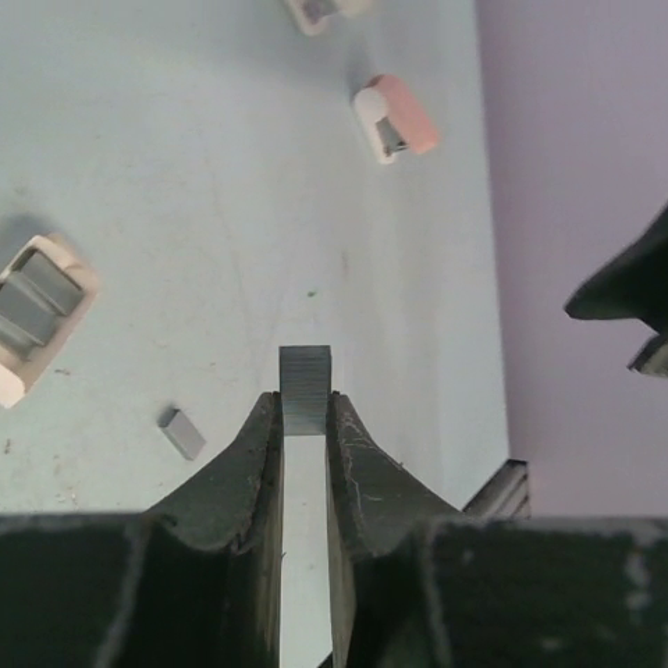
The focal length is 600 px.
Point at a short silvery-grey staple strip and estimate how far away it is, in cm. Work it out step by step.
Position in the image: (305, 376)
Edges: (304, 345), (304, 434)
Size in pixels = 434 - 345 = 89 px
Real size ≈ 2.1 cm
Depth = focal length × real size / size in pixels = 600 × 2.1 / 89 = 14.2 cm
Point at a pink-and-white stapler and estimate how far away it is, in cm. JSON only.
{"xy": [394, 118], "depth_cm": 44.0}
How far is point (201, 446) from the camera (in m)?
0.316
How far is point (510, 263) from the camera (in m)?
0.732
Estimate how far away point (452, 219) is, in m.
0.596
